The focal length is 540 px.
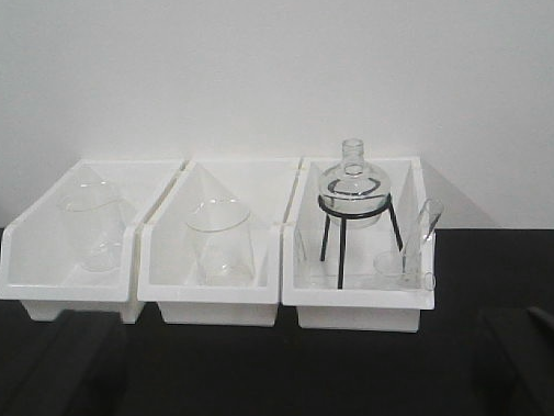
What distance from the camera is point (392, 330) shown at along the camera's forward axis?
58.0 cm

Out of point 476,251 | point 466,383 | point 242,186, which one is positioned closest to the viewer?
point 466,383

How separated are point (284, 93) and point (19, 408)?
0.614 meters

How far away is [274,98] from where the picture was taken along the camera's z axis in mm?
694

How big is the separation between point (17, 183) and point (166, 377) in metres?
0.429

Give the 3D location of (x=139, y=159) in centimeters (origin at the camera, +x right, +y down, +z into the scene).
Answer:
(-19.2, -6.8, 77.2)

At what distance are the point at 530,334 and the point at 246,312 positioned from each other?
0.498 meters

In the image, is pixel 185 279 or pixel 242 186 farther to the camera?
pixel 242 186

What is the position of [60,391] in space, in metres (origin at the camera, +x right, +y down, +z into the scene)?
(-0.032, 0.027, 0.084)

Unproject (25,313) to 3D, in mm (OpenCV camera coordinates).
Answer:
(-301, 127, 672)

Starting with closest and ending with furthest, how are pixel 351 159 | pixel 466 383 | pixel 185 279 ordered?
pixel 466 383 < pixel 351 159 < pixel 185 279

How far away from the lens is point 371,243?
673 millimetres

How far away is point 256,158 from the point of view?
0.742 metres

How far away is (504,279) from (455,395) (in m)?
0.194

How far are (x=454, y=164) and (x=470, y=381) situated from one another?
0.961ft

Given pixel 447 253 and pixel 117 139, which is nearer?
pixel 447 253

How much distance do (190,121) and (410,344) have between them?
1.308 feet

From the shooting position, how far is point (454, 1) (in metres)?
0.604

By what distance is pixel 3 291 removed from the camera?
61.3 centimetres

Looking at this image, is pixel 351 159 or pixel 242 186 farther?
pixel 242 186

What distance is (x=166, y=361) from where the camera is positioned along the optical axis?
57.8 cm

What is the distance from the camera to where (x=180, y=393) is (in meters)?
0.540

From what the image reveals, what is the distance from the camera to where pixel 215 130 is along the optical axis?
0.729 m
